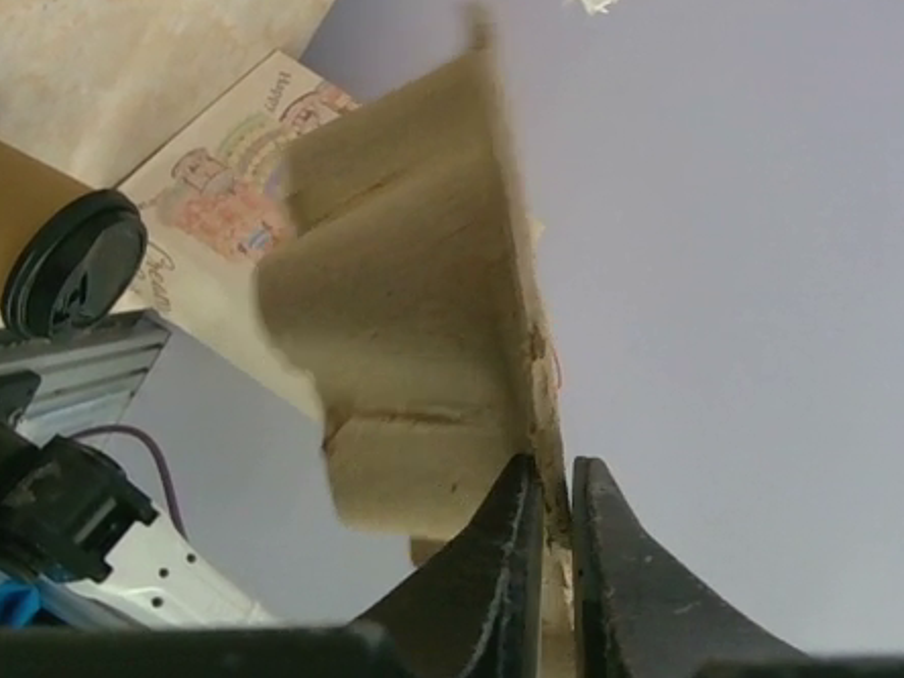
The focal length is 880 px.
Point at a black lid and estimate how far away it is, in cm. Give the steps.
Pixel: (76, 265)
Edge pixels: (26, 335), (127, 199)
Apparent size = sqrt((127 - 26)^2 + (335 - 199)^2) = 169 px
True size: about 8.5 cm
Depth = focal length * true size / apparent size = 880 * 8.5 / 169 = 44.3 cm
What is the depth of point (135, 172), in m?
0.645
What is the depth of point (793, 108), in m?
0.861
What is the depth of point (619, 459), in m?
0.909
